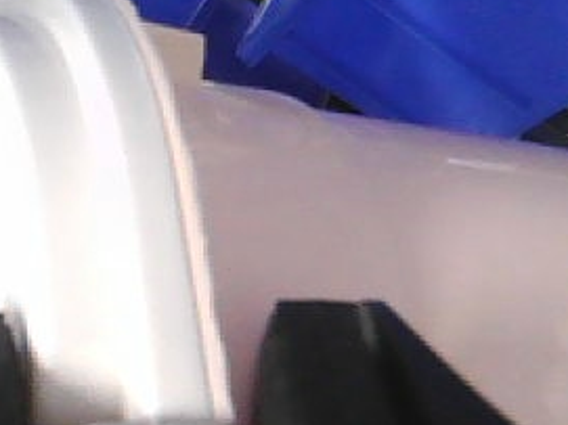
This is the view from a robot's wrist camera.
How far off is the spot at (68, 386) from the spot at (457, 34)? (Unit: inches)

21.0

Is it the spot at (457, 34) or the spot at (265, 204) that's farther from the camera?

spot at (457, 34)

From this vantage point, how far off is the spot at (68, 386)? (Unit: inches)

4.2

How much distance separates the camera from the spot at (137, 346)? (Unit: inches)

4.2

